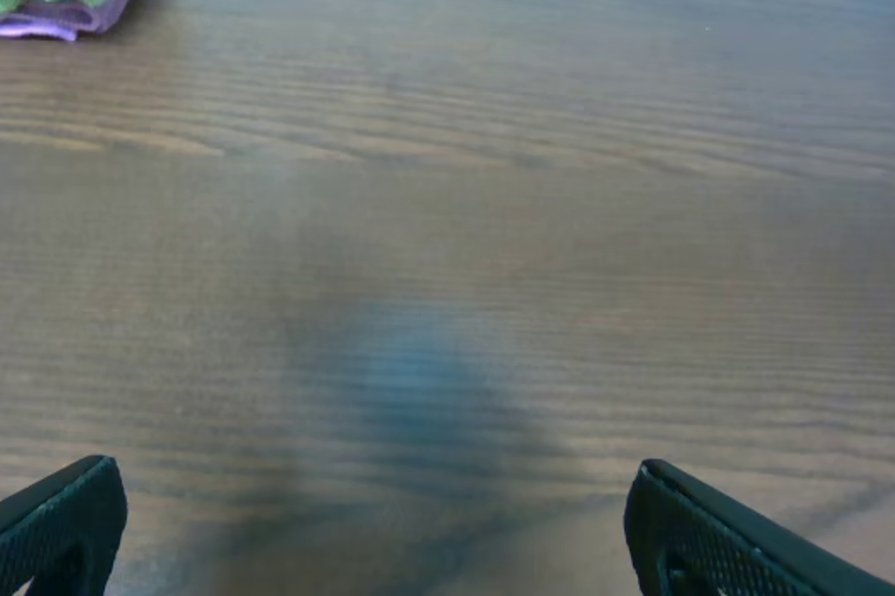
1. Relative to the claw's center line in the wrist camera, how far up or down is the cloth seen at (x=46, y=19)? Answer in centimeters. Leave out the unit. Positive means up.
7.5
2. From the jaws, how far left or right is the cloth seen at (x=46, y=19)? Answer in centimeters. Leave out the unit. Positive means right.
-19.3
